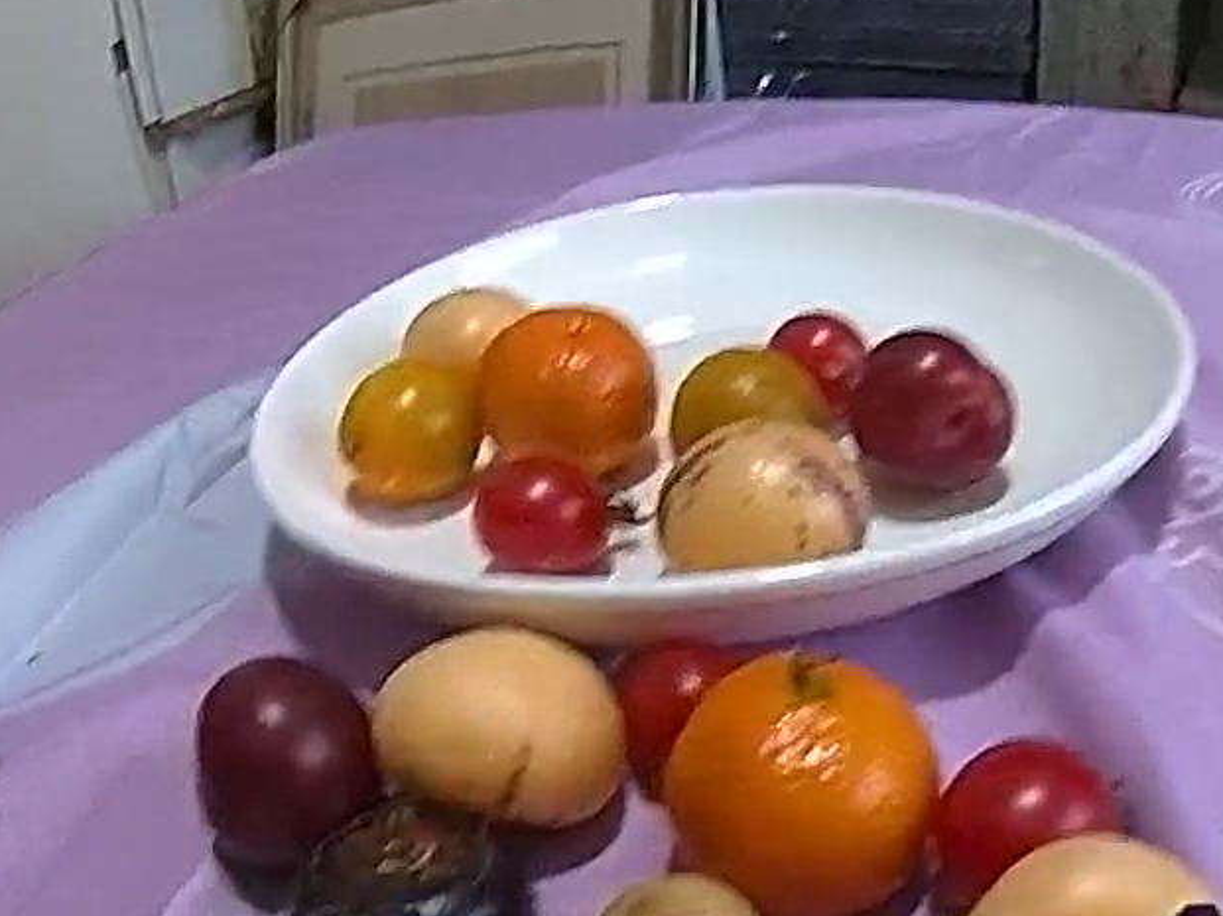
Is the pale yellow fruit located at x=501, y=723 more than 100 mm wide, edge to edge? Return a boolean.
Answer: false
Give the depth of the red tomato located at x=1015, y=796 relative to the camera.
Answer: ~190 mm
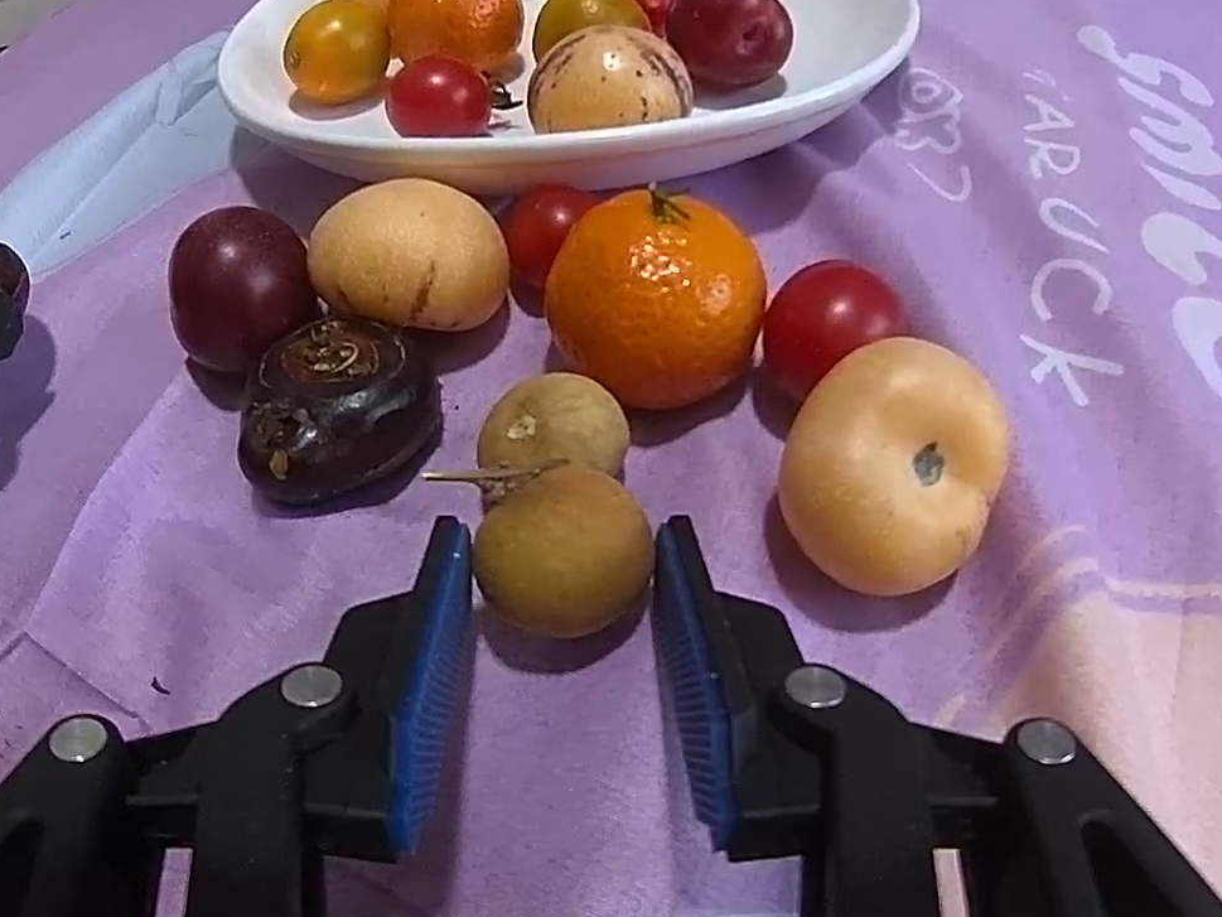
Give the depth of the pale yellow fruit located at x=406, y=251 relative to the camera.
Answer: ~163 mm
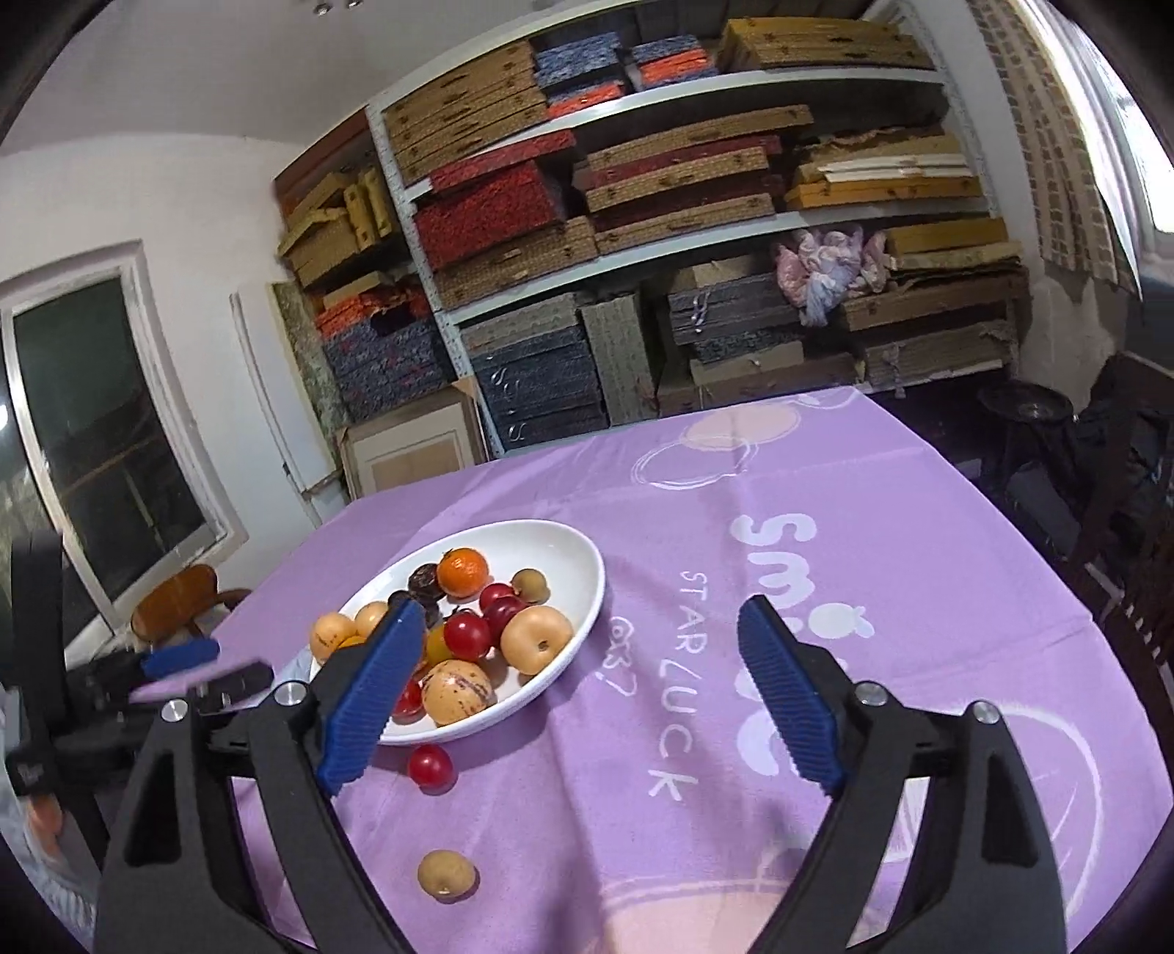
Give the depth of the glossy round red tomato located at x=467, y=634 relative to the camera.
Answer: ~268 mm
